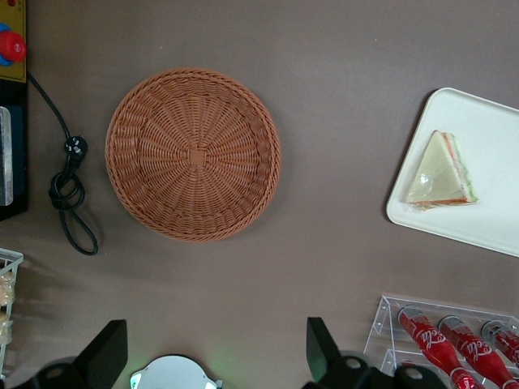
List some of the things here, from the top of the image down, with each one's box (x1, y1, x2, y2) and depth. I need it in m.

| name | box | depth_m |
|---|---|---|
| round brown wicker basket | [106, 68, 281, 242] | 0.573 |
| white rectangular tray | [387, 88, 519, 256] | 0.583 |
| plastic wrapped food | [405, 130, 478, 209] | 0.597 |
| white plastic basket | [0, 249, 24, 375] | 0.605 |
| clear plastic bin | [364, 296, 519, 389] | 0.689 |
| red soda bottle | [398, 306, 478, 389] | 0.587 |
| red soda bottle | [439, 316, 519, 389] | 0.607 |

